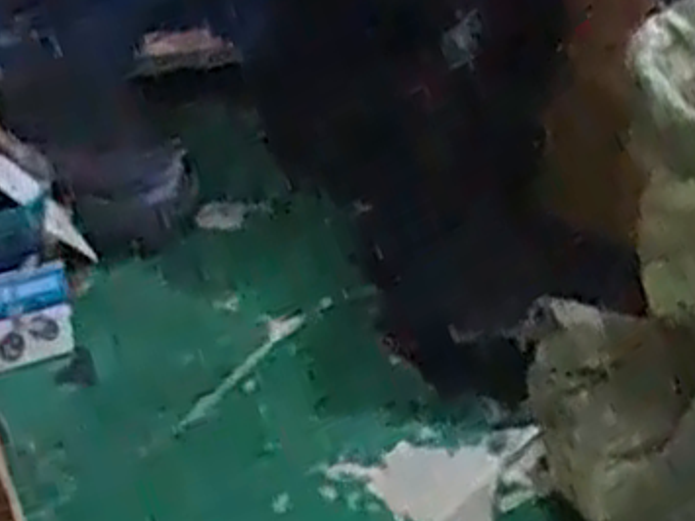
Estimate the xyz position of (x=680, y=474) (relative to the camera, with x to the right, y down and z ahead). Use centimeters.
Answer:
(45.5, 29.4, 195.8)

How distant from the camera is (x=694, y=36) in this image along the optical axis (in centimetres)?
176.5

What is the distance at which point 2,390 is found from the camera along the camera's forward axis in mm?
2287

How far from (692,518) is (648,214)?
457 mm

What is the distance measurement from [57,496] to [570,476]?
770 millimetres

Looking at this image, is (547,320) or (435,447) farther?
(435,447)

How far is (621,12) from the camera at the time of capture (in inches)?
86.49

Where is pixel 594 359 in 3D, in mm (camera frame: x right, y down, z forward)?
(335, 135, 1957)

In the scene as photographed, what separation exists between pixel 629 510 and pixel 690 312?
339 millimetres

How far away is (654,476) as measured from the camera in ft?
6.487

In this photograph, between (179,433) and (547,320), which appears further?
(179,433)

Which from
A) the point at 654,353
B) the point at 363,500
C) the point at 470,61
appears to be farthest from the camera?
the point at 470,61

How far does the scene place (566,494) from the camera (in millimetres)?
2033

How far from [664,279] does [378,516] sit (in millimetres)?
561

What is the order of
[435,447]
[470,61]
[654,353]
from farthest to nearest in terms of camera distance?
1. [470,61]
2. [435,447]
3. [654,353]

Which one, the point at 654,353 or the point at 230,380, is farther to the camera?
the point at 230,380

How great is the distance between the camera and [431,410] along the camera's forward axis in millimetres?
2333

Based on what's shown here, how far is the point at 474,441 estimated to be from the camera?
7.589 feet

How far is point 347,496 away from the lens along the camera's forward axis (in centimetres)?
212.7

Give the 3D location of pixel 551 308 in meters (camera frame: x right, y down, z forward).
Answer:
(0.279, 0.066, 1.981)

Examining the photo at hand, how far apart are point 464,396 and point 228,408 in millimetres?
383

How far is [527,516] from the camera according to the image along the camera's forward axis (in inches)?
83.48

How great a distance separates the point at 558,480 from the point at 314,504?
13.94 inches
